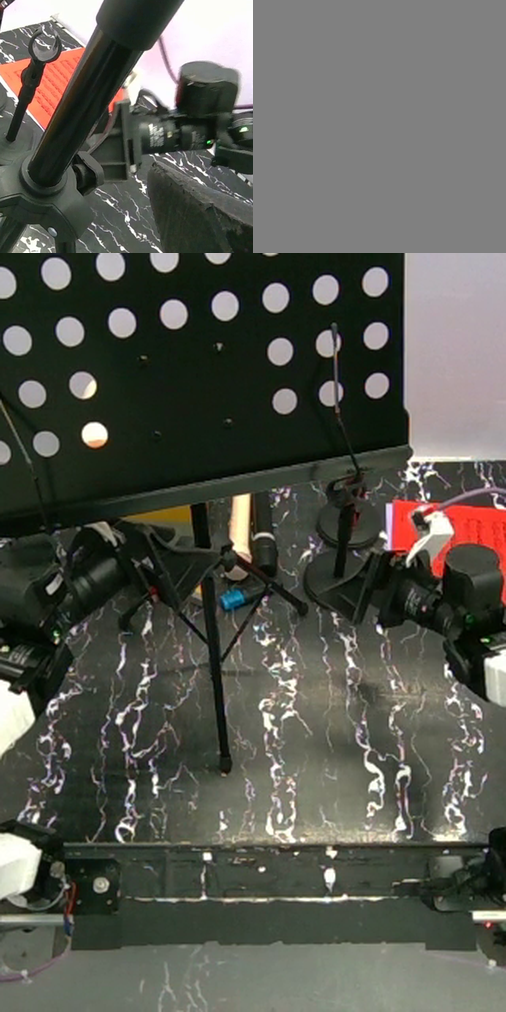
Can you tell if the spot at pixel (12, 182) is closer to the camera than the spot at pixel (108, 157)?
Answer: yes
Depth to the tripod hub at (40, 194), please. In cm, please.
Answer: 15.5
Hey, which is nearer the camera, the spot at pixel (19, 13) or the spot at pixel (152, 32)?
Answer: spot at pixel (152, 32)
What's the distance from my viewpoint to the spot at pixel (55, 179)? In cm, please.
Answer: 15.6
Which is closer: the spot at pixel (48, 18), the spot at pixel (57, 232)?
Answer: spot at pixel (57, 232)
In the actual world, the spot at pixel (108, 157) is how far from the tripod hub at (40, 194)? In cm, please.
Answer: 23.1
How far do you reckon the spot at pixel (55, 179) is from the spot at pixel (48, 18)? In cm, please.
Answer: 80.9
